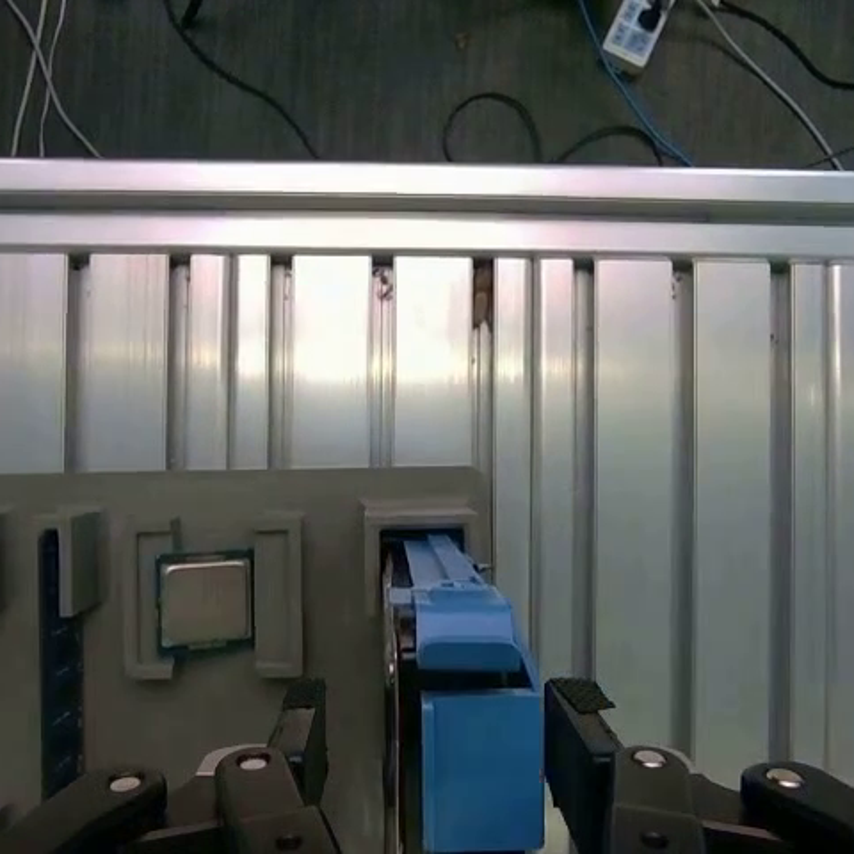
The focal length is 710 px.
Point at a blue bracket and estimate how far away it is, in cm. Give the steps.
Position in the image: (481, 721)
Opposite edges: (422, 700), (539, 684)
Span in pixels = √((539 − 422)² + (700 − 684)²) = 118 px
Real span ≈ 2.1 cm
Depth = focal length × real span / span in pixels = 710 × 2.1 / 118 = 12.6 cm
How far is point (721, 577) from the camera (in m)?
0.281
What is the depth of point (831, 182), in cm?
28.1
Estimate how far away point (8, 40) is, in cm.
112.7
